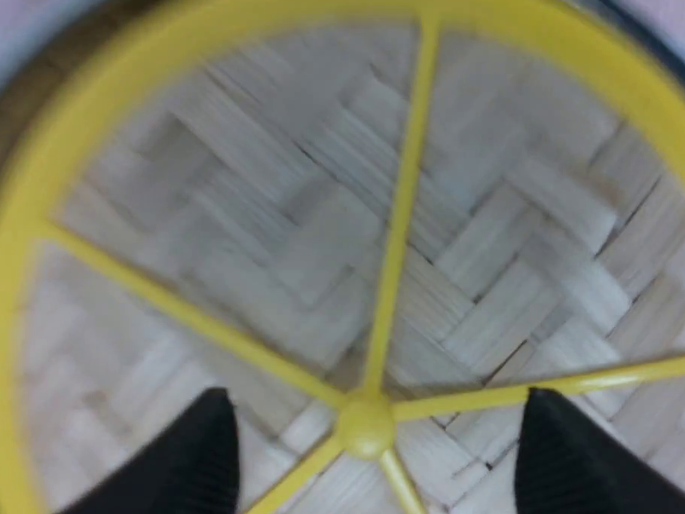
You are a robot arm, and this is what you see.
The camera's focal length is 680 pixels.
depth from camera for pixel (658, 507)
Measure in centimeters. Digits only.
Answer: 7.7
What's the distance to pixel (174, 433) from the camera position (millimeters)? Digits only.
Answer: 97
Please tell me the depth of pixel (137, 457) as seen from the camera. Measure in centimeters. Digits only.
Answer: 9.2
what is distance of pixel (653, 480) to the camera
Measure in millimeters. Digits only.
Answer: 84
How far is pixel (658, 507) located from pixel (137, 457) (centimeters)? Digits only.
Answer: 6.5
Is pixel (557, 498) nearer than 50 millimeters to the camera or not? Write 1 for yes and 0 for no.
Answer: 0
